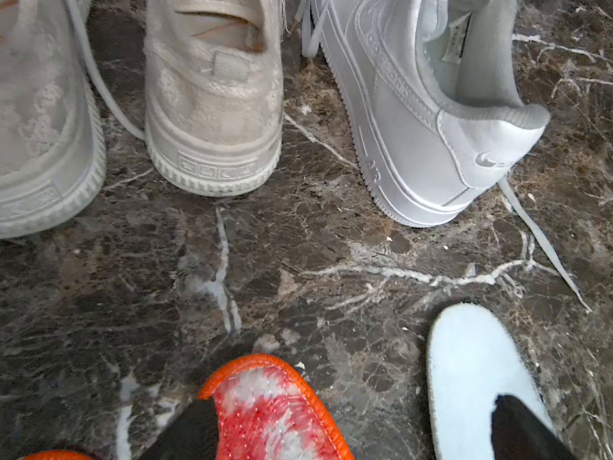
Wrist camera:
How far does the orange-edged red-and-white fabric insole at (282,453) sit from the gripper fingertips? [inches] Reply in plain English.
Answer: The orange-edged red-and-white fabric insole at (282,453) is 4.4 in away.
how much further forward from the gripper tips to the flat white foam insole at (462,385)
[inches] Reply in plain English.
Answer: The flat white foam insole at (462,385) is 3.5 in ahead.
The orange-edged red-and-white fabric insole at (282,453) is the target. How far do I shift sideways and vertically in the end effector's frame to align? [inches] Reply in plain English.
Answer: To center the orange-edged red-and-white fabric insole at (282,453) on the tool axis, the gripper moves 1.3 in left and 3.8 in down.
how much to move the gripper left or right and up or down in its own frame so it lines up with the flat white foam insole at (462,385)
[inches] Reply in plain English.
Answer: In the gripper's own frame, pointing the fingers straight at the flat white foam insole at (462,385) calls for a shift of 2.7 in right and 4.1 in down.
